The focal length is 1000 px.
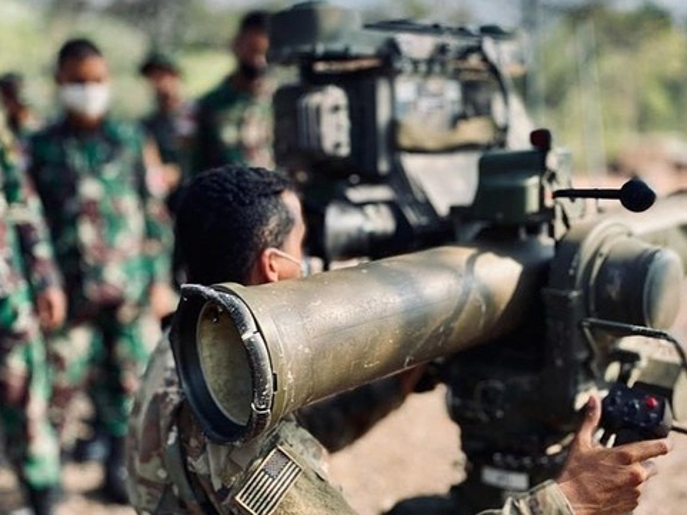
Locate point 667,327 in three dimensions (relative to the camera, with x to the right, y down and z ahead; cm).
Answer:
(71, 15, 220)

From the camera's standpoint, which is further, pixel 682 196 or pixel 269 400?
pixel 682 196

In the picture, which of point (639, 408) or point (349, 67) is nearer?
point (639, 408)

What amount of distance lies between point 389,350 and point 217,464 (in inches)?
14.9

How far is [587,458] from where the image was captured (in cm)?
177

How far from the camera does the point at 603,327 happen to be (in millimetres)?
2034

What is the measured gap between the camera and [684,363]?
205cm

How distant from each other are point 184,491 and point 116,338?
2675 millimetres

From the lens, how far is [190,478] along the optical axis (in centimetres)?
193

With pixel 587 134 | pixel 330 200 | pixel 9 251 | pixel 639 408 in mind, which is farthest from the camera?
pixel 587 134

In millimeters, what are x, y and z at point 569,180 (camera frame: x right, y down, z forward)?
(512, -175, 2270)

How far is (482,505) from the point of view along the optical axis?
243 cm

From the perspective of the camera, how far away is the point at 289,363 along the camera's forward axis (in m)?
1.50

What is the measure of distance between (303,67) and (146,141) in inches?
95.5

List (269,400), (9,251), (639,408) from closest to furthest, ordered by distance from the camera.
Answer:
(269,400), (639,408), (9,251)

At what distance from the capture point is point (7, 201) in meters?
3.57

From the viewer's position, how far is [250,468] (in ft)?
5.66

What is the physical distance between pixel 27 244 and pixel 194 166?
6.20 feet

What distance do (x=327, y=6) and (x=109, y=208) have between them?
236cm

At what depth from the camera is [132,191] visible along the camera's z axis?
182 inches

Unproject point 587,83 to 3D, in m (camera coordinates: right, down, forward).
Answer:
(5.44, -3.88, 22.30)

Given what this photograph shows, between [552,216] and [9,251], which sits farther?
[9,251]

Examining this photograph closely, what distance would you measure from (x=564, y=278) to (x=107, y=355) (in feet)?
9.62
